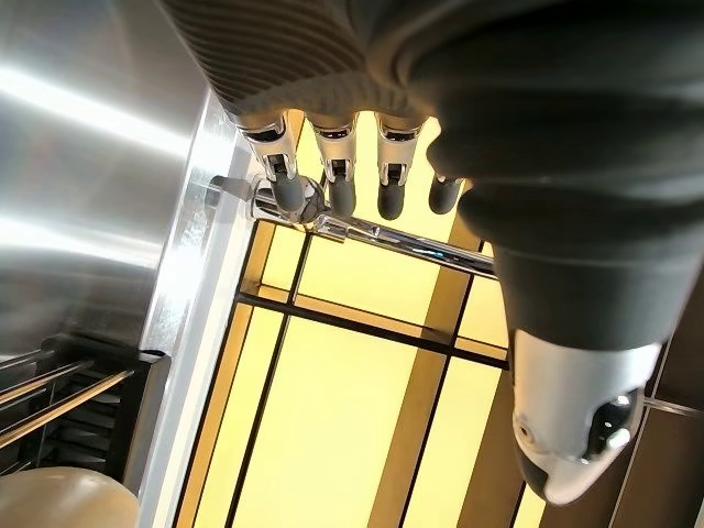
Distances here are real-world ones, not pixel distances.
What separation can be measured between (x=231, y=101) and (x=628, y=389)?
11.1 centimetres

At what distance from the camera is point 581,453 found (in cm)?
7.6

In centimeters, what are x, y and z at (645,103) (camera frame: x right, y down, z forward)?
(3.6, -2.3, 4.3)

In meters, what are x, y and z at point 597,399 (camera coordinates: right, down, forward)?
(0.047, 0.023, 0.069)

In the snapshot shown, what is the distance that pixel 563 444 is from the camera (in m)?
0.08

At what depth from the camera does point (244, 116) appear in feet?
0.32

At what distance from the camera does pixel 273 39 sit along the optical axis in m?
0.07

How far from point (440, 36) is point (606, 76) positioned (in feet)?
0.07

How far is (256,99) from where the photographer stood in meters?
0.09

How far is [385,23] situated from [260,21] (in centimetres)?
2.7

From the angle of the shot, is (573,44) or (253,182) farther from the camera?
(253,182)

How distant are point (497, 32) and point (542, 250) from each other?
0.03 metres

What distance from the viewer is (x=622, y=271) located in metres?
0.06

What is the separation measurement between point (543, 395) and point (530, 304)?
0.073 feet

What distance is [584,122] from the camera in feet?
0.15

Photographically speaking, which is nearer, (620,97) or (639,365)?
(620,97)

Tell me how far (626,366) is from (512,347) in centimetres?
2.1

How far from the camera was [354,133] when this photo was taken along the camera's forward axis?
14.7 cm

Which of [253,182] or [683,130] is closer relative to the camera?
[683,130]

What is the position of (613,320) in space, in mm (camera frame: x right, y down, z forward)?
(44, 6, 60)

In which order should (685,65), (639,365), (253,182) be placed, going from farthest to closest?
(253,182) → (639,365) → (685,65)

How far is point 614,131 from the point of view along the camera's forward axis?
46 mm

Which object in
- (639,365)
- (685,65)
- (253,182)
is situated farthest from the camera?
(253,182)
